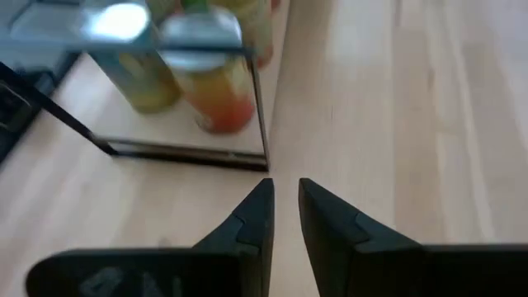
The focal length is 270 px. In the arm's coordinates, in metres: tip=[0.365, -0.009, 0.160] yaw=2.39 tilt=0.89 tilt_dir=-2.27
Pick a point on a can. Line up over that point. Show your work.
Can: at (211, 73)
Spot straight below the gripper: (287, 256)
Offset right in the picture ~ -0.052 m
Offset up in the picture ~ 0.109 m
Picture right, in the arm's axes = (cos(yaw), sin(yaw)) = (cos(2.39), sin(2.39)) = (-0.731, 0.683)
Picture up, in the arm's axes = (-sin(yaw), cos(yaw)) = (-0.683, -0.731)
Move = offset right * picture right + offset up * picture up = -0.052 * (-0.731, 0.683) + 0.109 * (-0.683, -0.731) = (-0.036, -0.115) m
Goal = tip + move = (0.365, -0.009) + (-0.036, -0.115) = (0.329, -0.124) m
Length of the move = sqrt((-0.036)**2 + (-0.115)**2) = 0.121 m
Lined up already (within 0.02 m)? 0.121 >= 0.02, so no
